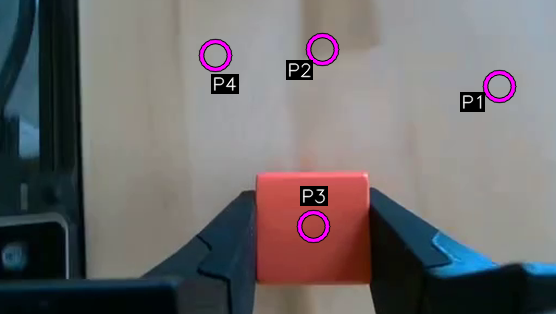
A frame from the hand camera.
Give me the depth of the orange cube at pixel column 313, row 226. 9.4 centimetres
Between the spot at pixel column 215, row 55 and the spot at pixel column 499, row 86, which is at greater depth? The spot at pixel column 215, row 55
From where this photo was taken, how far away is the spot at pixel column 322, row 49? 13.6 centimetres
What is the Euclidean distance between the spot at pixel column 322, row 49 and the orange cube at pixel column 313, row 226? 7.4 centimetres
